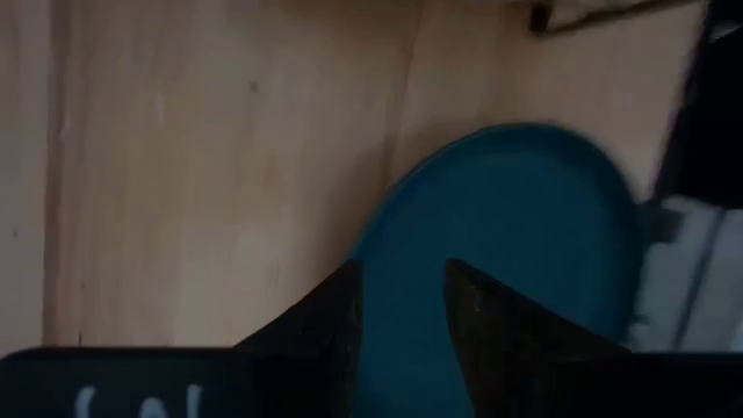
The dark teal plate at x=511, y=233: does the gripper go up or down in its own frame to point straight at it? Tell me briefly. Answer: It's down.
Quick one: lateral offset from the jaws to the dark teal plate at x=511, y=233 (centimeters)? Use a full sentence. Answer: In the left-right direction, the dark teal plate at x=511, y=233 is displaced from the claw by 6.9 centimeters to the right.
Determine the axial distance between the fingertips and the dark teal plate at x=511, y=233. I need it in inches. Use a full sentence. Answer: Measured along the approach axis, the fingertips are short of the dark teal plate at x=511, y=233 by 4.1 inches.
